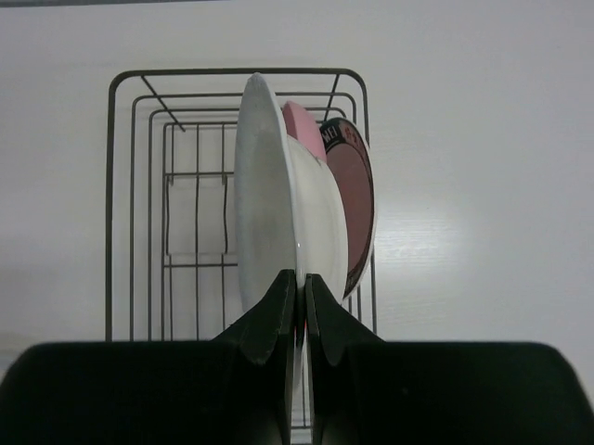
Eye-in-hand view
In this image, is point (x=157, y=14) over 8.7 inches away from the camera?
Yes
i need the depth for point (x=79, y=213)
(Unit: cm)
44.5 centimeters
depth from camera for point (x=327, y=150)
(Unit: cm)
38.6 centimeters
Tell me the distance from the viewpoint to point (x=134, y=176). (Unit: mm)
447 millimeters
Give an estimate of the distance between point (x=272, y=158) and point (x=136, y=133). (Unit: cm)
30.3 centimeters
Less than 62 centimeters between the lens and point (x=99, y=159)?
Yes
